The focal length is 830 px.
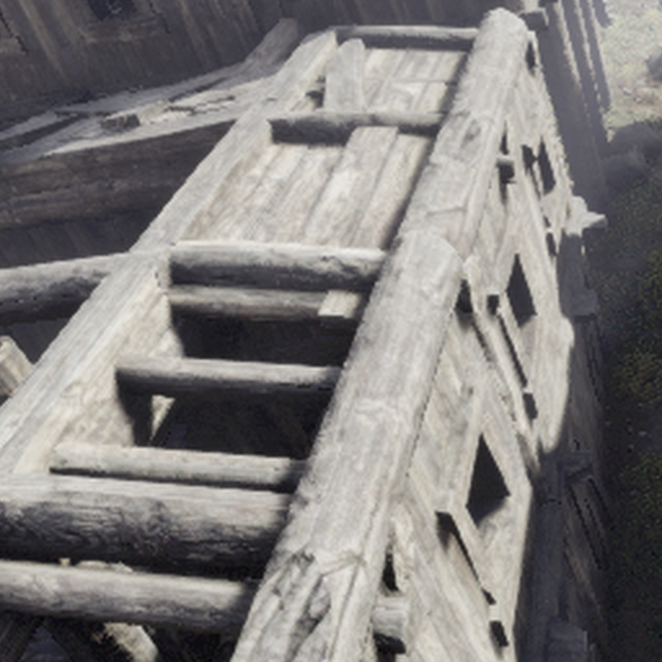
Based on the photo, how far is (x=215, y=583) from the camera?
180 inches

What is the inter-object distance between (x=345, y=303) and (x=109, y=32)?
8.60 metres

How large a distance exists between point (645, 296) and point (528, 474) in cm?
708

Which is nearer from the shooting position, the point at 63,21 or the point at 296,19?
the point at 296,19

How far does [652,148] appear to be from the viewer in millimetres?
16126

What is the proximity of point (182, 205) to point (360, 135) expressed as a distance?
1.72 metres

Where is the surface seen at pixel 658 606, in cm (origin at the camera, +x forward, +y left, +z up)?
(893, -363, -304)

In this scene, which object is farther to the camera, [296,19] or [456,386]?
[296,19]

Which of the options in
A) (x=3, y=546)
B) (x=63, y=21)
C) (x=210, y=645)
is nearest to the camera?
(x=3, y=546)

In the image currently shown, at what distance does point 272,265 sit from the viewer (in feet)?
21.0

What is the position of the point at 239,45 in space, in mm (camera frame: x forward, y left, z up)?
(12345, 1259, 4219)

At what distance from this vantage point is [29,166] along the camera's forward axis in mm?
9544

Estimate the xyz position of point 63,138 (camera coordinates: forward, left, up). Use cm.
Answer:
(970, 278, 215)

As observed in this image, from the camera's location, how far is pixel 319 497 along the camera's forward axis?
4208 millimetres

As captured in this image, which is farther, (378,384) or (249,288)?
(249,288)

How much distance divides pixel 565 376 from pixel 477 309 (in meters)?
2.73

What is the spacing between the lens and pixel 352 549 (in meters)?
4.04

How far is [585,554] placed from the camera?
27.7ft

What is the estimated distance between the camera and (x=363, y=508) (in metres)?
4.20

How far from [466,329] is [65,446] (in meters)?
2.67

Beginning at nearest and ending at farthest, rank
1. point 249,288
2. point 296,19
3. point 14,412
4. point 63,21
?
point 14,412, point 249,288, point 296,19, point 63,21

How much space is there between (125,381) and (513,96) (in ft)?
15.4

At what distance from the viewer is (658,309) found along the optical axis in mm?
12534
